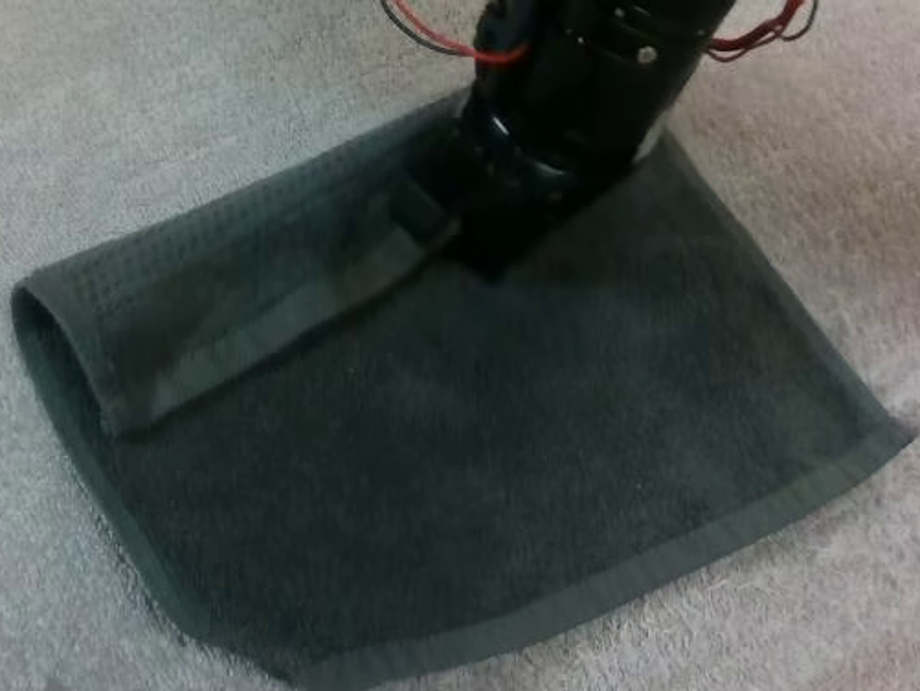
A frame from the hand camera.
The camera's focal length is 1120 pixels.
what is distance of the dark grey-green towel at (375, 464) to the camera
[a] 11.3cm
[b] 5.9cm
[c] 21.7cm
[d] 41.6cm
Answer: [d] 41.6cm
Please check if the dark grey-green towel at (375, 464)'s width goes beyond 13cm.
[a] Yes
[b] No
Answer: [a] Yes
